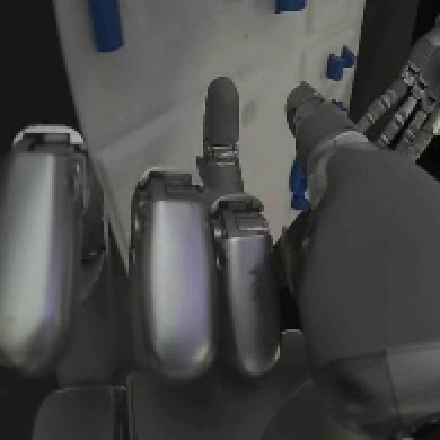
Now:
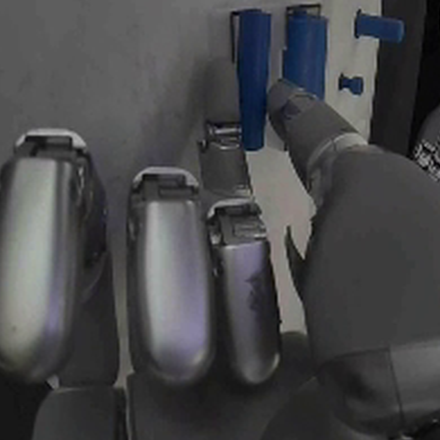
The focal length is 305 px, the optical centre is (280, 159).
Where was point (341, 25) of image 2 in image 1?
out of view
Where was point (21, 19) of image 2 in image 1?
out of view
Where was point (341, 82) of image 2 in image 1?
out of view
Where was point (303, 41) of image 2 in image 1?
out of view
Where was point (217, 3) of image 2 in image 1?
out of view
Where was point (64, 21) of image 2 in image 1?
out of view
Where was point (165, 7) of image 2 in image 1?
out of view
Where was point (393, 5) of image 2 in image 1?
out of view
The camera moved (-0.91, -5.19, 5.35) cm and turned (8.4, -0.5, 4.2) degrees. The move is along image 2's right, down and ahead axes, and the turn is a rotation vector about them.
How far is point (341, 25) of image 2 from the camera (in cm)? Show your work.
In image 1: out of view, so can't triangulate
Depth ≈ 24.4 cm
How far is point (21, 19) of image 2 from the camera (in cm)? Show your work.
In image 1: out of view, so can't triangulate
Depth ≈ 6.8 cm
